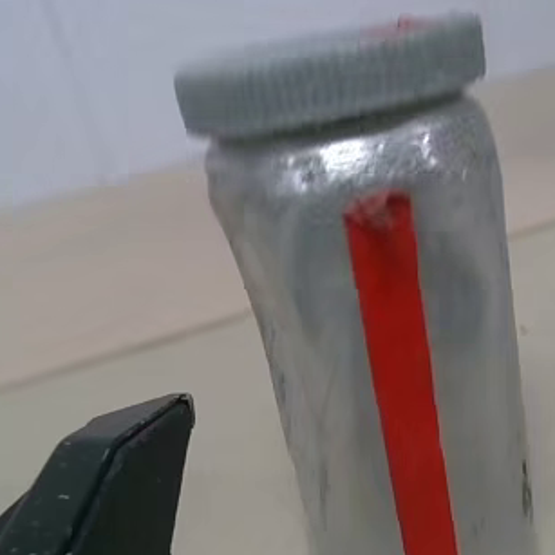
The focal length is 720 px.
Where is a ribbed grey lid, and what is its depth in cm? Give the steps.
Position in the image: (317, 78)
Endpoints: (323, 35), (339, 119)
Size in pixels = √((339 − 323)² + (119 − 35)²) = 86 px
Physical size ≈ 1.1 cm
Distance = focal length × physical size / size in pixels = 720 × 1.1 / 86 = 9.2 cm
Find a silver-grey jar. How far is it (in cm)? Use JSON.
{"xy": [353, 172], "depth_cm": 10.1}
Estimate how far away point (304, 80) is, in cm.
9.7
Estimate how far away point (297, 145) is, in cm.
10.1
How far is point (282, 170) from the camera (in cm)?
10.1
